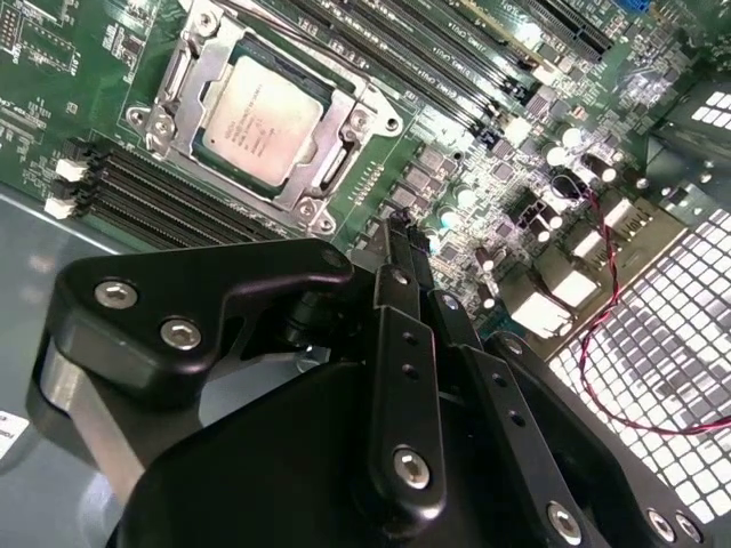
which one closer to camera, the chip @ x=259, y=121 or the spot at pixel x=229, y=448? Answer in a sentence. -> Of the spot at pixel x=229, y=448 and the chip @ x=259, y=121, the one nearer the lens is the spot at pixel x=229, y=448.
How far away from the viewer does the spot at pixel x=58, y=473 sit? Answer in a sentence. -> The spot at pixel x=58, y=473 lies at roughly 13.5 cm from the camera.
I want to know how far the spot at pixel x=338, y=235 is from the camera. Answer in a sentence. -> The spot at pixel x=338, y=235 has a depth from the camera of 22.0 cm.
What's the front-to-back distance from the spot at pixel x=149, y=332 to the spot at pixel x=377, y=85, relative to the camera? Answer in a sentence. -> The range offset of the spot at pixel x=377, y=85 beyond the spot at pixel x=149, y=332 is 11.6 cm.
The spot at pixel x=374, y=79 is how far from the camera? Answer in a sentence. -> The camera is separated from the spot at pixel x=374, y=79 by 18.3 cm.
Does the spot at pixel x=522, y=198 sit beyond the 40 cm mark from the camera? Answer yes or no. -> no
